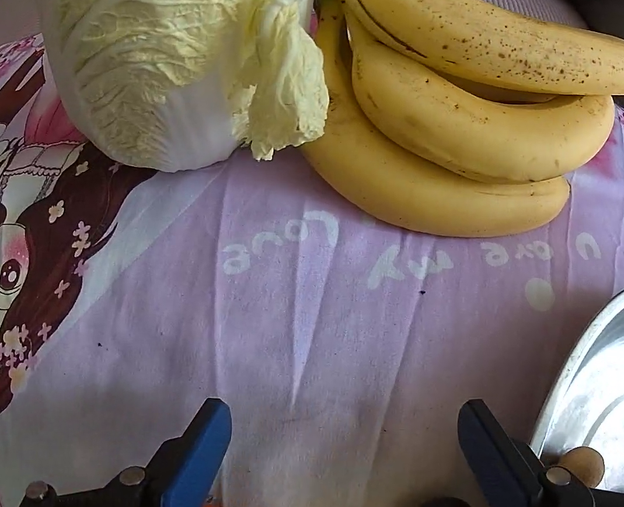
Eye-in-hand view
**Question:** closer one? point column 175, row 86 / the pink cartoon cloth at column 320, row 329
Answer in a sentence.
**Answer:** Looking at point column 175, row 86 and the pink cartoon cloth at column 320, row 329, what sits nearer the lens is point column 175, row 86.

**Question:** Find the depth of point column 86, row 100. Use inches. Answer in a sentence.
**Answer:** From the viewpoint of this photo, point column 86, row 100 is 4.3 in away.

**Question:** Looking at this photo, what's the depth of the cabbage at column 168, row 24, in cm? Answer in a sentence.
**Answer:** The camera sees the cabbage at column 168, row 24 at a depth of 8.0 cm.

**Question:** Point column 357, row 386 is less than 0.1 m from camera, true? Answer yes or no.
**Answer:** no

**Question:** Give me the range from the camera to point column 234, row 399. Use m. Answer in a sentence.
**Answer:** Point column 234, row 399 sits 0.139 m from the camera.

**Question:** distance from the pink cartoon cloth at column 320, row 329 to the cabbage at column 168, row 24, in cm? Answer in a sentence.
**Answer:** The vector from the pink cartoon cloth at column 320, row 329 to the cabbage at column 168, row 24 has a length of 12.9 cm.

